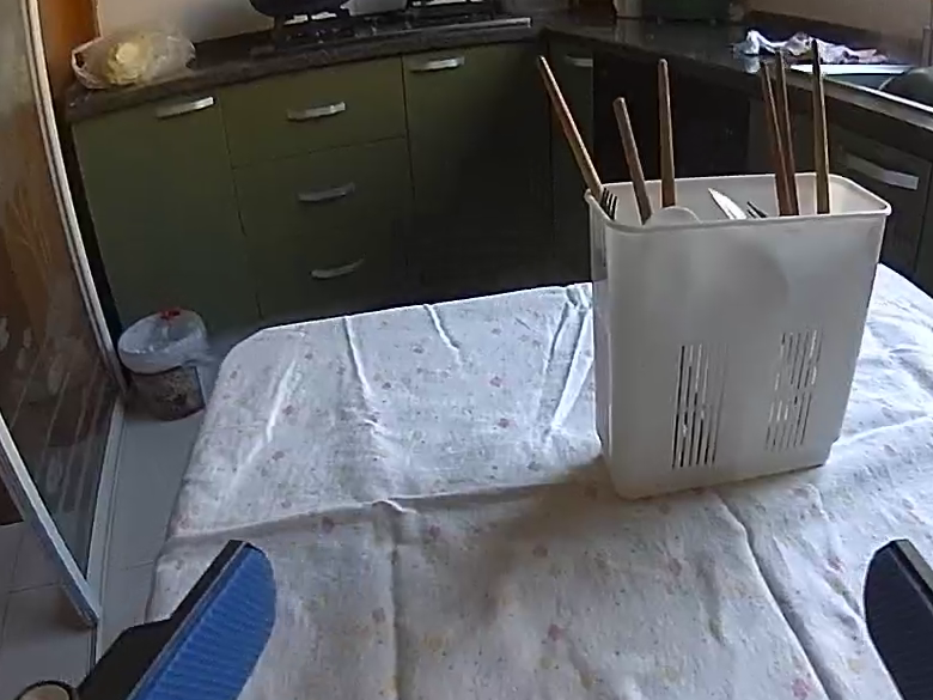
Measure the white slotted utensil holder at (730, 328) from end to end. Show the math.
Actual span ≈ 16.3 cm
Opposite edges: (737, 176), (747, 477)
Span in the image = sqrt((747 - 737)^2 + (477 - 176)^2) = 301 px
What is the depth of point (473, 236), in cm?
206.1
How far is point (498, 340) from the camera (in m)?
0.54
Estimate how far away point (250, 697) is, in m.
0.28
